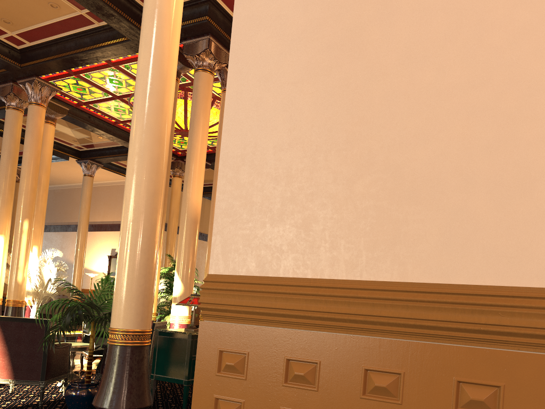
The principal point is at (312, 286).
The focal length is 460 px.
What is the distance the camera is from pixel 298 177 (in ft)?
6.06

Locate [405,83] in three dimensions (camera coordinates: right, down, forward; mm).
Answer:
(340, -738, 1683)

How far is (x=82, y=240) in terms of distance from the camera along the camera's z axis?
16524 mm

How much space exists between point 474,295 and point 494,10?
97 centimetres

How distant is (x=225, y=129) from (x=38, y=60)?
10.2 metres

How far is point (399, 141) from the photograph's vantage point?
1.68 meters

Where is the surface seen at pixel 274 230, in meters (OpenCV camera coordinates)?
(-0.14, -0.23, 1.88)

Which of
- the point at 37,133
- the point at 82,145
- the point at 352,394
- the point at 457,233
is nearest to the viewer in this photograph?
the point at 457,233

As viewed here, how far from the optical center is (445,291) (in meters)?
1.55

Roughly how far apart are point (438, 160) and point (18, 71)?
11.7 meters

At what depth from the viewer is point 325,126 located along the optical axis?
1.81 metres

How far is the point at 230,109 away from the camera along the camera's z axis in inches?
79.5

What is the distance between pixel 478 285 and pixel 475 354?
0.73 feet

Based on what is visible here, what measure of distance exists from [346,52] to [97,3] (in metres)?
7.73

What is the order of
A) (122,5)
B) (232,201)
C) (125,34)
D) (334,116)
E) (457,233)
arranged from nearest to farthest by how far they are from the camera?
(457,233)
(334,116)
(232,201)
(122,5)
(125,34)

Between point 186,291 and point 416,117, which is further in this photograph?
point 186,291

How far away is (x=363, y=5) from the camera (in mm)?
1779

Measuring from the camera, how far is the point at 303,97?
1865 mm

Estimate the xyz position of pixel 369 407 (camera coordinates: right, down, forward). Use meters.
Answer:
(0.22, 0.43, 1.63)

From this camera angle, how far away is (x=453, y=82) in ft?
5.28

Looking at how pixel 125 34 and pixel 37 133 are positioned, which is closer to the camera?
pixel 125 34

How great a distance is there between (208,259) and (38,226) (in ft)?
18.0

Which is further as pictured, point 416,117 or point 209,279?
point 209,279
